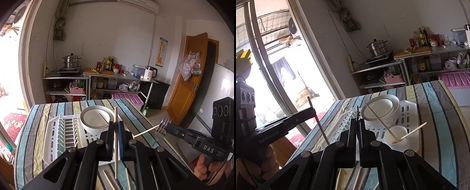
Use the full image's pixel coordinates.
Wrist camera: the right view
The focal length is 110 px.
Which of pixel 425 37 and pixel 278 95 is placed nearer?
pixel 278 95

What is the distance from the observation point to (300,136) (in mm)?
1126

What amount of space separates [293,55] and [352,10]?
2073 mm

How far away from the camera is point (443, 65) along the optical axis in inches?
41.56

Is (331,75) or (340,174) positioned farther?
(331,75)

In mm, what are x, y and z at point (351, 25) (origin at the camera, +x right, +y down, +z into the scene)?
(-26, -1077, 1469)

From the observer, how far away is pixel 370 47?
1327mm

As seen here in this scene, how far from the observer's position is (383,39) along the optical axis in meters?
1.45

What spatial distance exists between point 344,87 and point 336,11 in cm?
121.1

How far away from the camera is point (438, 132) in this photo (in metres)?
0.26

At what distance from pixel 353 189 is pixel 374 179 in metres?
0.07

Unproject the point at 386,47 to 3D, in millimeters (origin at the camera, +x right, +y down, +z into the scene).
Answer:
(433, -618, 1295)

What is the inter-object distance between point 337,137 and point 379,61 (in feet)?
3.55

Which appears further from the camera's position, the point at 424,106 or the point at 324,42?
the point at 324,42

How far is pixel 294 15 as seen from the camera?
1.01 meters

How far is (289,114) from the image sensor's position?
1.00 m

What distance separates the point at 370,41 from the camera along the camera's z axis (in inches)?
61.87

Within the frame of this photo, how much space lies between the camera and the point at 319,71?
1352 mm

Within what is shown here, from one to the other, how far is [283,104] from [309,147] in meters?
0.71

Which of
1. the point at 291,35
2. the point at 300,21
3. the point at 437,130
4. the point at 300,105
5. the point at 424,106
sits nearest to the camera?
the point at 437,130

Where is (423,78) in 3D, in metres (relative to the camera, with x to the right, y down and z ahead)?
(1.013, -0.238, 1.332)

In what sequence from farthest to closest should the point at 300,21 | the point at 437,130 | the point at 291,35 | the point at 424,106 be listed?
the point at 291,35 → the point at 300,21 → the point at 424,106 → the point at 437,130

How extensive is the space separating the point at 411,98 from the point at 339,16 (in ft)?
5.35
